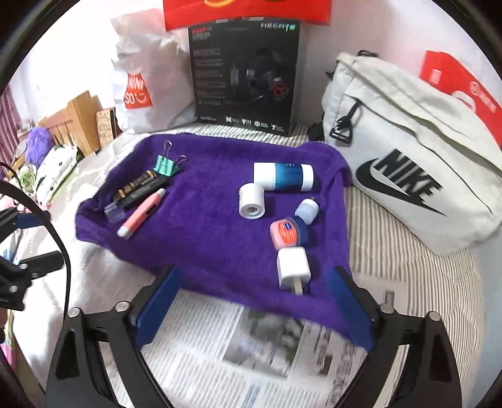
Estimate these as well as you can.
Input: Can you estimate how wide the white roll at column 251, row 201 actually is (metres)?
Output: About 0.028 m across.
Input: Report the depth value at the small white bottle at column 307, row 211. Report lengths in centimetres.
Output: I'd estimate 20.9 cm.
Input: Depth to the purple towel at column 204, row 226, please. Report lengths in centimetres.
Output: 21.9 cm, roughly.
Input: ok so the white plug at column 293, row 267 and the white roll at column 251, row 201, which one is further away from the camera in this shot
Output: Looks like the white roll.
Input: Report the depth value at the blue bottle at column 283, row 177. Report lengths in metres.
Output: I'd say 0.232 m.
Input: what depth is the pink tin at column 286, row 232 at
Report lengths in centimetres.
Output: The depth is 19.3 cm.
